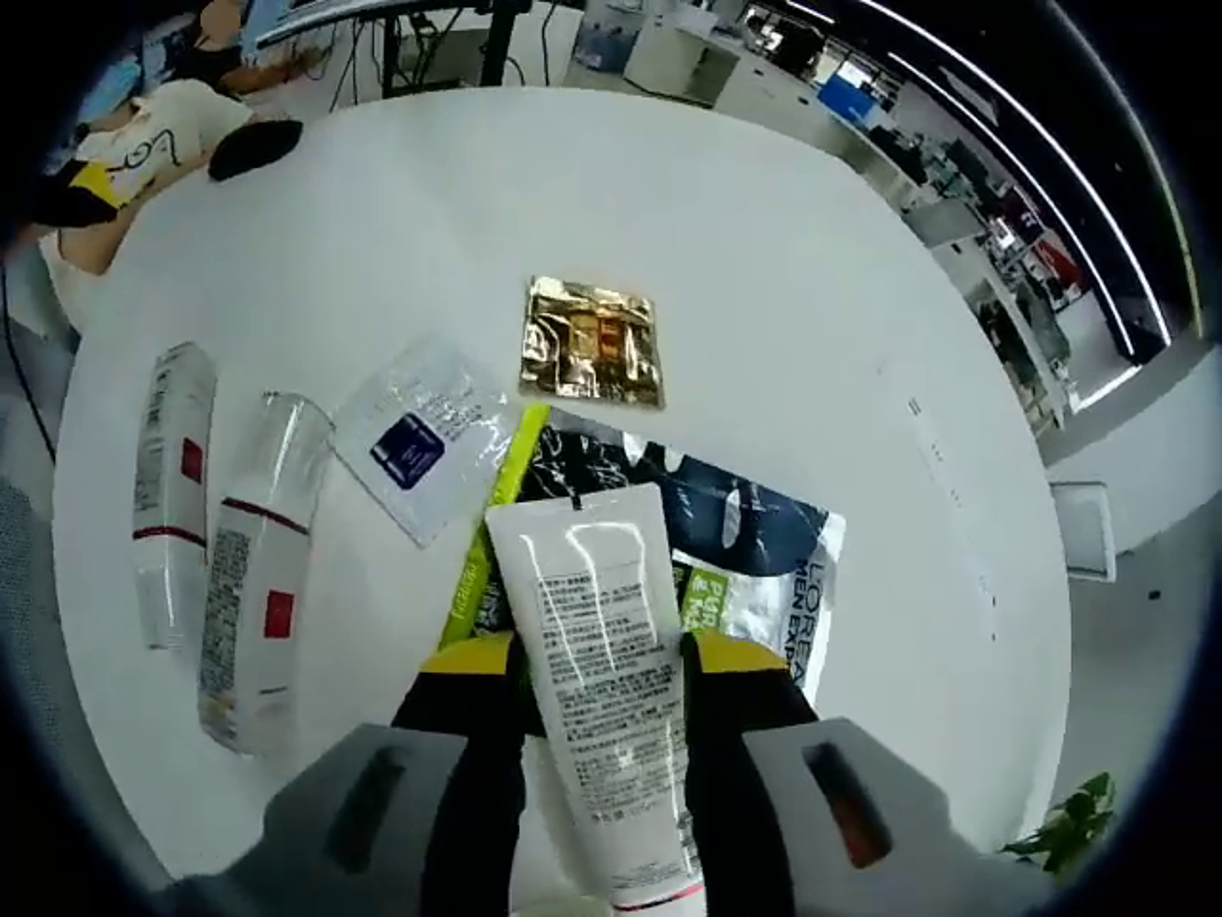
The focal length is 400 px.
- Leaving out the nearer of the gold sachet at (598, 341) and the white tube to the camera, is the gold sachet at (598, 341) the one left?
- yes
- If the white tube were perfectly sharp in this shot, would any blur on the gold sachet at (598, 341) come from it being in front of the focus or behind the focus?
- behind the focus
